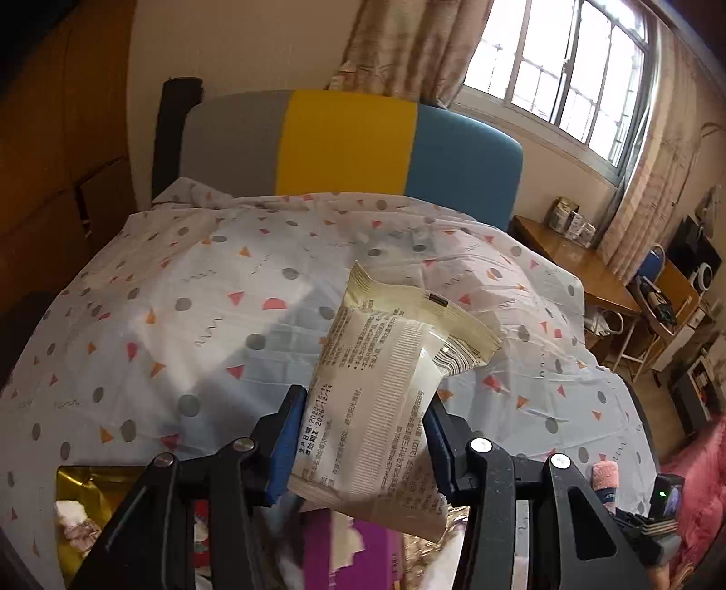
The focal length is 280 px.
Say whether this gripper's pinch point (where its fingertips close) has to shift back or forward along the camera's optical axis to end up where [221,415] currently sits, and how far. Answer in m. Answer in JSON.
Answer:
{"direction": "forward", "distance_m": 0.168}

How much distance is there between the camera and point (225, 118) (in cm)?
63.4

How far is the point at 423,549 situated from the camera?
0.157 m

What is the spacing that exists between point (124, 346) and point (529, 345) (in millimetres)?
676

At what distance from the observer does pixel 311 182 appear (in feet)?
2.447

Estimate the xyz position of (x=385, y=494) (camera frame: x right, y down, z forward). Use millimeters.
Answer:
(9, 66, 89)

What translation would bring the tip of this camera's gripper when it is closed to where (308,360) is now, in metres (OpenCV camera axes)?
(-0.074, 0.027, 0.257)

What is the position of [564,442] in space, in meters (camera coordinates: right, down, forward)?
(0.343, 0.210, 0.340)

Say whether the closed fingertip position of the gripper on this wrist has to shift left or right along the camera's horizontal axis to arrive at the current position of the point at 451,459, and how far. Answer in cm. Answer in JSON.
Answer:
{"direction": "right", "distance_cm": 2.8}

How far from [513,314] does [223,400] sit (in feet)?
1.559

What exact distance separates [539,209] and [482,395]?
3.719ft

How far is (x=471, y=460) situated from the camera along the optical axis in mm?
72

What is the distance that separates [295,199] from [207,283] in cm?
42.6

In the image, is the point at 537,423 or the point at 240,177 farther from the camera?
the point at 240,177

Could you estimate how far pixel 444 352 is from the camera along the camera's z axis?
0.122m

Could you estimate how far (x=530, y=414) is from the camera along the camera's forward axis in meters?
0.373

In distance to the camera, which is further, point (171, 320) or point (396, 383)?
point (171, 320)

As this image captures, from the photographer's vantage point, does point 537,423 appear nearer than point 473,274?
Yes

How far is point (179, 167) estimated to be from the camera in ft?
2.295

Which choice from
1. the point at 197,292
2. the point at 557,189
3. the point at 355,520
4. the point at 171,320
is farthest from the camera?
the point at 557,189

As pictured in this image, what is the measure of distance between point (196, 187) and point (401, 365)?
3.021 feet

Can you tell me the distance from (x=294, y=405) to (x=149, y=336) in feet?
1.311

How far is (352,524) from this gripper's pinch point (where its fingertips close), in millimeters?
97

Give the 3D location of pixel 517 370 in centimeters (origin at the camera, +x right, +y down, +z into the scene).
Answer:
(25.1, 8.5, 39.0)

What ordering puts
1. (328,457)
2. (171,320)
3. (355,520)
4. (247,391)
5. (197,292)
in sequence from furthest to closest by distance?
1. (197,292)
2. (171,320)
3. (247,391)
4. (355,520)
5. (328,457)

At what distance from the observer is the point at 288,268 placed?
0.495 meters

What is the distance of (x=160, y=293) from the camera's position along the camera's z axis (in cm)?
39.1
